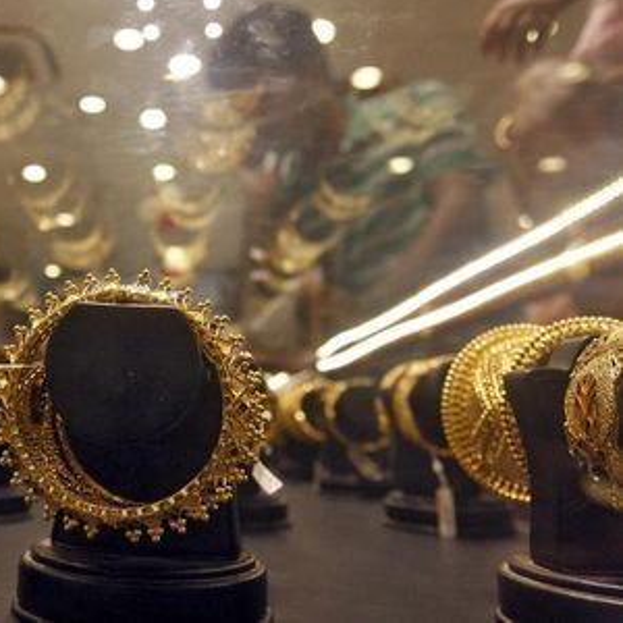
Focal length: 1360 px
Input: Camera distance of the black display base at pixel (466, 516) (centimeters)? Number only.
Output: 64.9
Input: Can you tell me whether the large gold bangle at pixel (52, 443) or the black velvet display stand at pixel (426, 482) is closer to the camera?
Output: large gold bangle
Input: Determine the distance from the black display base at pixel (466, 516) to the black velvet display stand at pixel (426, 482). Measure in centimeters. Number only.
Output: 3.7
Input: Depth of the spot at pixel (509, 13) from the viewer (centimeters)? Number only.
Output: 63.4
